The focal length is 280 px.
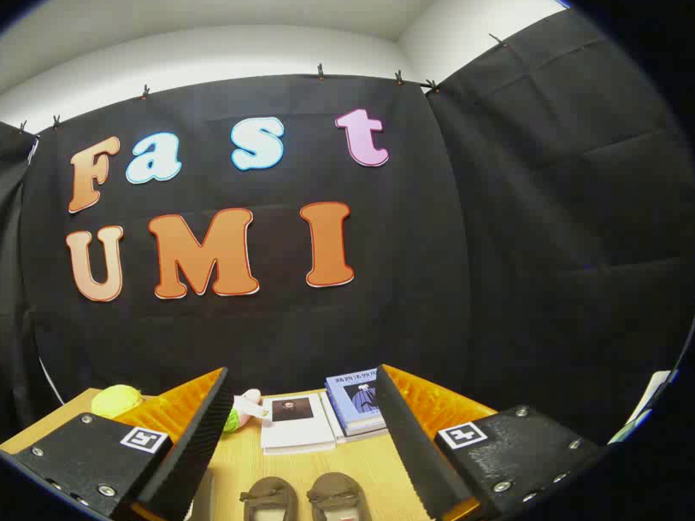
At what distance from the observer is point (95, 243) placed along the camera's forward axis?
2.223ft

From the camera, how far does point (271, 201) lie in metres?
0.862

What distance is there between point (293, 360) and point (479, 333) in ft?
2.204

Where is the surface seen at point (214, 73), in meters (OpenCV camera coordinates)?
(-0.585, -1.030, 0.924)

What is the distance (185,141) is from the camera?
2.576ft

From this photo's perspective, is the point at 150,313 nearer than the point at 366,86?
Yes

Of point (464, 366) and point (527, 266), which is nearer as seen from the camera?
point (527, 266)

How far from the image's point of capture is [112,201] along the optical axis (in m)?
0.701

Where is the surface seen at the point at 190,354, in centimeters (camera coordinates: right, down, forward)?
(-50.4, 36.6, 76.9)

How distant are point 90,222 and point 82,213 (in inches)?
2.57

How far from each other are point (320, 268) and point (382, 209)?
323mm

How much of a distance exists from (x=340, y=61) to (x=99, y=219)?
1421 mm

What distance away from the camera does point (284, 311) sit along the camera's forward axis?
865 millimetres

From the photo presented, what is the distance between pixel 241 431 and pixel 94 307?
0.709m

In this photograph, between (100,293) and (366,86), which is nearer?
(100,293)

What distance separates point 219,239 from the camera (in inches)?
31.90

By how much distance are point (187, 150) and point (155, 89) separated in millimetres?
572

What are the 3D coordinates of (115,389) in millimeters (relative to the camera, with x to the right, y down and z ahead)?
(-622, 429, 497)

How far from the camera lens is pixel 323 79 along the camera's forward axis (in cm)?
94.7

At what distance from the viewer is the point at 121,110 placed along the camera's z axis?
2.305 ft

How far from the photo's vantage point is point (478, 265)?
3.091ft
